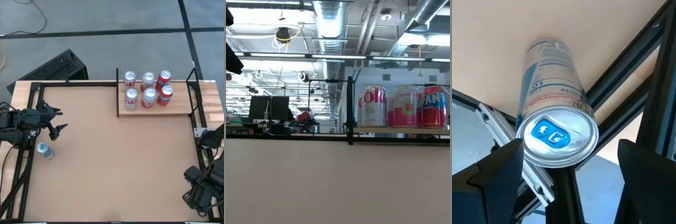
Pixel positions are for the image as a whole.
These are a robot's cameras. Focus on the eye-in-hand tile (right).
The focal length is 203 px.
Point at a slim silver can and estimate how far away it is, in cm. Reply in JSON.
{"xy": [550, 87], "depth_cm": 13.3}
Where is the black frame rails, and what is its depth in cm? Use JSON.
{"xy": [625, 62], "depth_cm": 22.4}
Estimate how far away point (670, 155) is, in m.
0.149
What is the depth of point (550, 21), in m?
0.192
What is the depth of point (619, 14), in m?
0.191
